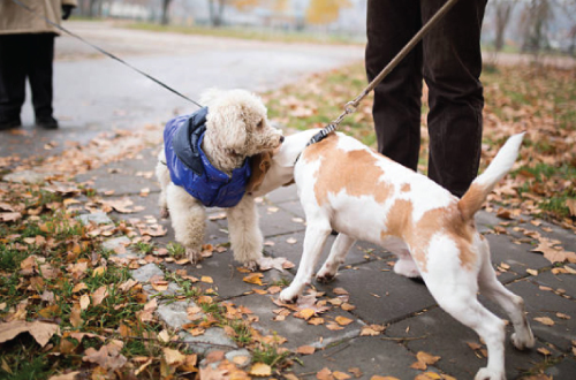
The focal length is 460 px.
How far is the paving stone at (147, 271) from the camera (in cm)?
291.6
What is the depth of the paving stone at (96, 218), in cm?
361.5
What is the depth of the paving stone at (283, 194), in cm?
467.6
